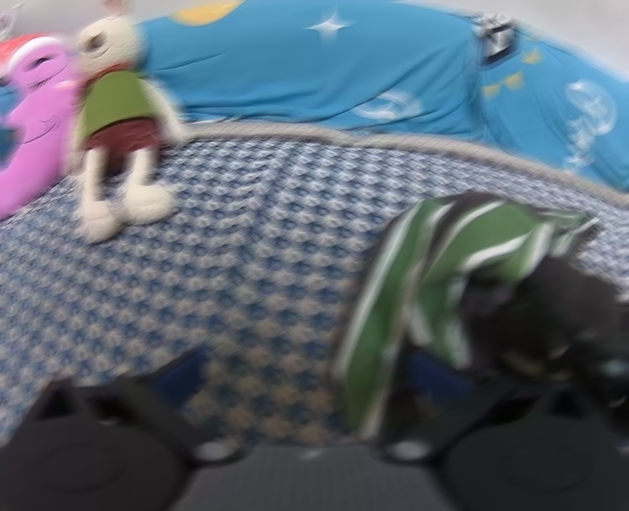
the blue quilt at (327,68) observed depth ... 14.2 inches
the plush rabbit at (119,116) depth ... 12.2 inches
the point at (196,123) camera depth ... 15.9 inches
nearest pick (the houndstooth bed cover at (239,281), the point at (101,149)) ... the houndstooth bed cover at (239,281)
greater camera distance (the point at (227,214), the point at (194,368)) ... the point at (227,214)
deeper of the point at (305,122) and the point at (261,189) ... the point at (305,122)
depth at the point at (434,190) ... 12.3 inches
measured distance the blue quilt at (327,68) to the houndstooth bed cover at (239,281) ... 11.2 inches
